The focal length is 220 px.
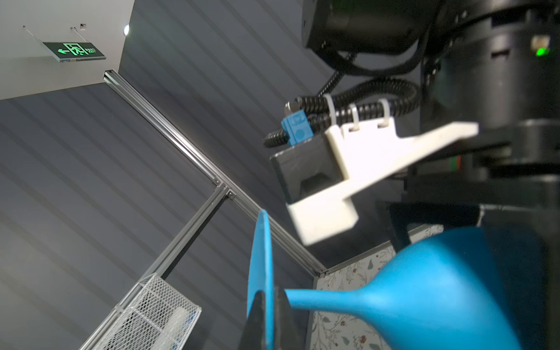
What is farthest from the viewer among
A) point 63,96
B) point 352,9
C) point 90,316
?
point 63,96

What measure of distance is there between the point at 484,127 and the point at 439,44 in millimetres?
53

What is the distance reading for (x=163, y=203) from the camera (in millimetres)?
583

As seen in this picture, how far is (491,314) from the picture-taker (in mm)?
90

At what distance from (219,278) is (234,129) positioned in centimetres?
39.7

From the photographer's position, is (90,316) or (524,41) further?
(90,316)

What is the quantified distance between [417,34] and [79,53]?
7.334 feet

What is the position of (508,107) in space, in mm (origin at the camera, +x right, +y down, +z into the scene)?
(95, -26, 97)

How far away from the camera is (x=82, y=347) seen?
338 mm

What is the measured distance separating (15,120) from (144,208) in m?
0.315

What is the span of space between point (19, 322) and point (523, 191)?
0.582 metres

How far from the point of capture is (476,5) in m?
0.105

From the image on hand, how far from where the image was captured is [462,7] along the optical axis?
4.33 inches

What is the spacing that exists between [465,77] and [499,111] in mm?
22

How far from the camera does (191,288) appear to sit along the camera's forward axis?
20.37 inches

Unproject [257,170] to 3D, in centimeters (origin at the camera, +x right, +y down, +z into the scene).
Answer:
(-7.5, -1.4, 70.9)

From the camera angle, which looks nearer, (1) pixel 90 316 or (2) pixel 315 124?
(2) pixel 315 124

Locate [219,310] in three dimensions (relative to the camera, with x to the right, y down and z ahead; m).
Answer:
(-0.152, 0.314, 0.532)

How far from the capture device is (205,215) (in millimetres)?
624

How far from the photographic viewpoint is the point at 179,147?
28.14 inches

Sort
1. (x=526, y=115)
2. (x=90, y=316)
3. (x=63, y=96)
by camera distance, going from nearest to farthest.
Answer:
(x=526, y=115)
(x=90, y=316)
(x=63, y=96)

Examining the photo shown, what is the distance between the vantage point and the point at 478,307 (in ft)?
0.299

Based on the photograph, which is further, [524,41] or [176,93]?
[176,93]
